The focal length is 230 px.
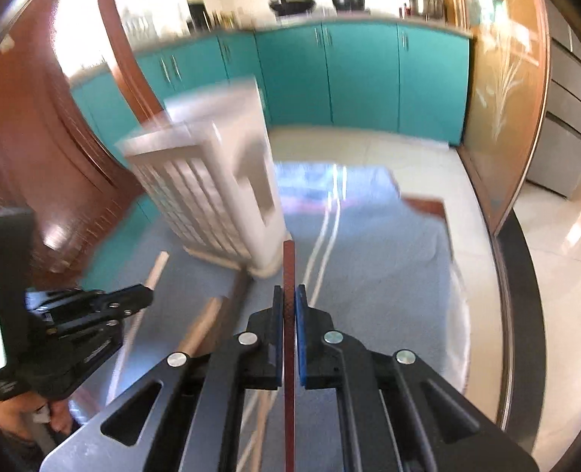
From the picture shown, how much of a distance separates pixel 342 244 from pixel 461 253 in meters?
0.726

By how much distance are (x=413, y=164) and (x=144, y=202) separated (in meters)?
1.182

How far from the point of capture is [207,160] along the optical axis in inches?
5.29

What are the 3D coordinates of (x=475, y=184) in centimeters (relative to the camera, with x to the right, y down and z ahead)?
(91.3, -25.3, 86.6)

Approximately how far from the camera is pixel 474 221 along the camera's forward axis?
2.468 ft

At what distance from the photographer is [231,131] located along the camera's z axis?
0.130 m

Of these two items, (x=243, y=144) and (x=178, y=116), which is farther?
(x=178, y=116)

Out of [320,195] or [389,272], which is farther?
[320,195]

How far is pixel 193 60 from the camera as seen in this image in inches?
27.40

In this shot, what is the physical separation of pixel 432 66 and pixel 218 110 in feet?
4.242

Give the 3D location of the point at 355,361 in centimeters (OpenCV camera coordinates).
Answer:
(2.0, 3.9, 6.3)

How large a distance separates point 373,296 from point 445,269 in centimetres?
7.4

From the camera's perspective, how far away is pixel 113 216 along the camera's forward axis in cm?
22.8

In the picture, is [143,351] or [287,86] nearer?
[143,351]

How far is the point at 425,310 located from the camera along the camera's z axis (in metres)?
0.163

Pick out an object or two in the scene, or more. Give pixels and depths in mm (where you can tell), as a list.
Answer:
- basket [218,185]: 149 mm
- blue cloth [374,276]: 196 mm
- dark red chopstick [289,264]

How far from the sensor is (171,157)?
0.144 meters

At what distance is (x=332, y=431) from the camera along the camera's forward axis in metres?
0.119
